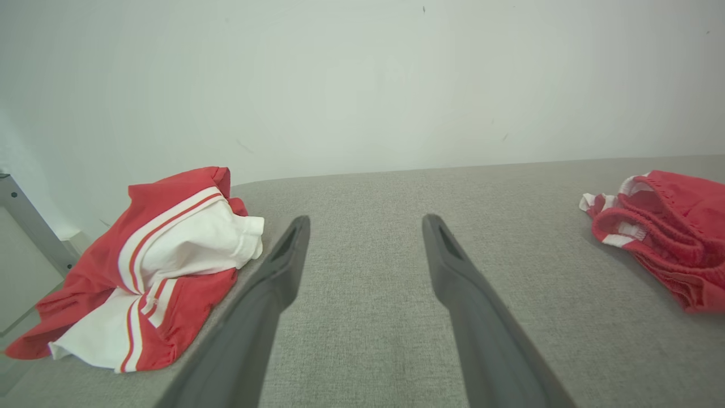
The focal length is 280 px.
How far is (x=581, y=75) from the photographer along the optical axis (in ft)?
1.772

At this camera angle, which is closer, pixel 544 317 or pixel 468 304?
pixel 468 304

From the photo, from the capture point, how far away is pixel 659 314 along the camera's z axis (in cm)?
19.9

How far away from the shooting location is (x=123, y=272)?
0.231m

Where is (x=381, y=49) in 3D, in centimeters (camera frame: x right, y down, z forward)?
(3.8, -32.8, 53.3)

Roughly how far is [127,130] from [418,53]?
2.210ft

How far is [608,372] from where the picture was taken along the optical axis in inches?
6.85

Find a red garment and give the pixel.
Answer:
[674, 227]

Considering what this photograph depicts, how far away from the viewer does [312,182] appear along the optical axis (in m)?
0.460

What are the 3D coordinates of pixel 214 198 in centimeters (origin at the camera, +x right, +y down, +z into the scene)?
(-14.7, -1.8, 27.4)

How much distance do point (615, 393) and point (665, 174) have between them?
0.237 metres

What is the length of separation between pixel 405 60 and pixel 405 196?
330 mm

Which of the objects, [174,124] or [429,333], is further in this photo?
[174,124]

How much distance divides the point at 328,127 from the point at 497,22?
1.263ft

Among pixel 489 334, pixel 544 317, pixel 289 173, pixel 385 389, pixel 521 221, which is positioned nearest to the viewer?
pixel 489 334

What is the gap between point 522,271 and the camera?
0.245 m

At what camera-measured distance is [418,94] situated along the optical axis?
570 mm

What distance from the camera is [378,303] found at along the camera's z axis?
9.21 inches
